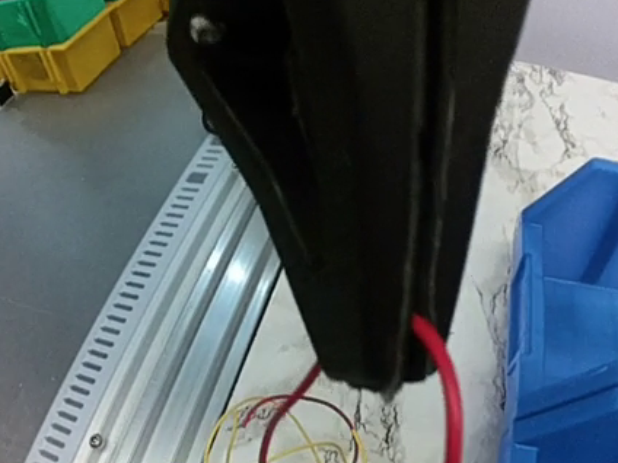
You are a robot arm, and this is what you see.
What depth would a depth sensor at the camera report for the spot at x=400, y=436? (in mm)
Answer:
288 millimetres, roughly.
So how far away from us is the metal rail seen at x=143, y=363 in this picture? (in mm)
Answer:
339 millimetres or so.
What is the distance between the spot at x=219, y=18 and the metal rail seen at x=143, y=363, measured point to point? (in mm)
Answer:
305 millimetres
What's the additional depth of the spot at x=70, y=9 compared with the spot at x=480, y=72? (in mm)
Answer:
Approximately 489 millimetres.
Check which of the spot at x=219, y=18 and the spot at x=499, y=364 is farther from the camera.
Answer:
The spot at x=499, y=364 is the more distant one.
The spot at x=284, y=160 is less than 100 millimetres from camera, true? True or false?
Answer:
true
